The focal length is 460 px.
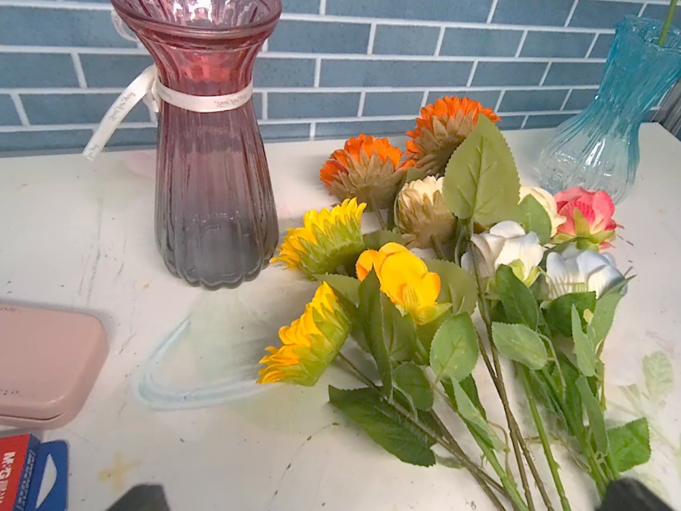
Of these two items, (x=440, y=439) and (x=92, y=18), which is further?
(x=92, y=18)

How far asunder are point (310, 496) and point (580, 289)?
25.0cm

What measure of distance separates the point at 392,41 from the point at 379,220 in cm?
23.1

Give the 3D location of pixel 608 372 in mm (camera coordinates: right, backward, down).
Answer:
(240, -393, 97)

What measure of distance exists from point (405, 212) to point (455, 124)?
112 millimetres

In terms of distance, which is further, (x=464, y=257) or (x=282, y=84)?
(x=282, y=84)

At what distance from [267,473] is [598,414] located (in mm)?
237

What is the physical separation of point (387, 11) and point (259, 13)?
10.16 inches

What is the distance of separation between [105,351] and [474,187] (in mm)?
312

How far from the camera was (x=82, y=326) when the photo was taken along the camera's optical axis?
0.34 metres

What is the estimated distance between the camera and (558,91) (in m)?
0.65

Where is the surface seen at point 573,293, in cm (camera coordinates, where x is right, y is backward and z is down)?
(18.8, -35.4, 2.9)

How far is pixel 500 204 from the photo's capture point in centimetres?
38.3

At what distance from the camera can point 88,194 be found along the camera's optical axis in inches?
18.28

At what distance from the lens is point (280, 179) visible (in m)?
0.51

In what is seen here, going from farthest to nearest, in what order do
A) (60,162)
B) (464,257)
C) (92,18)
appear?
(60,162)
(92,18)
(464,257)

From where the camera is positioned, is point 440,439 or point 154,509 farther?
point 440,439

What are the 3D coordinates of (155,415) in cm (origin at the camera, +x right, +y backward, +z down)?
(-12.5, -33.5, 10.1)

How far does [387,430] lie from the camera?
1.065ft

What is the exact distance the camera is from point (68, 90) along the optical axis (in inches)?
19.35

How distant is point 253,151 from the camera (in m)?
0.34

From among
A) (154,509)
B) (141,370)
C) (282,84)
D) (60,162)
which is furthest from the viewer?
(282,84)

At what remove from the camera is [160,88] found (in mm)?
307
